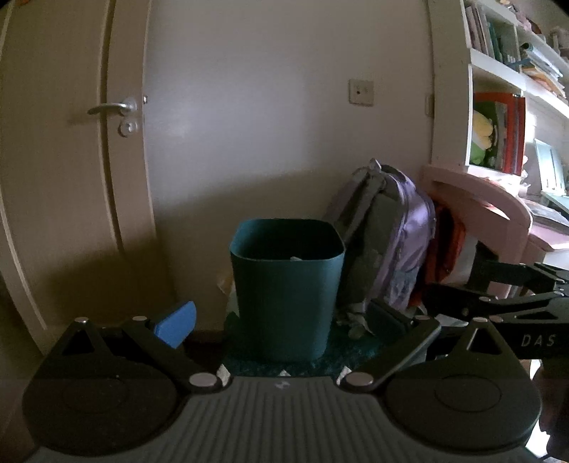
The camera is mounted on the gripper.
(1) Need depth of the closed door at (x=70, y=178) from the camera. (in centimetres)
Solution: I'd estimate 61.7cm.
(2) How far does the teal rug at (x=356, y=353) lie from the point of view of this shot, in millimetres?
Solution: 600mm, roughly.
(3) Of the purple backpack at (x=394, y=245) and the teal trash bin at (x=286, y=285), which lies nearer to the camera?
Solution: The teal trash bin is closer to the camera.
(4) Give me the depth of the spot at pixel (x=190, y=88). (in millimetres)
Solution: Its depth is about 706mm.
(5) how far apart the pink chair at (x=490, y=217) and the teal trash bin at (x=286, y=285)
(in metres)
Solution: It comes to 0.552m.
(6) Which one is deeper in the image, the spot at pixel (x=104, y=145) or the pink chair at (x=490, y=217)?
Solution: I'd go with the spot at pixel (x=104, y=145).
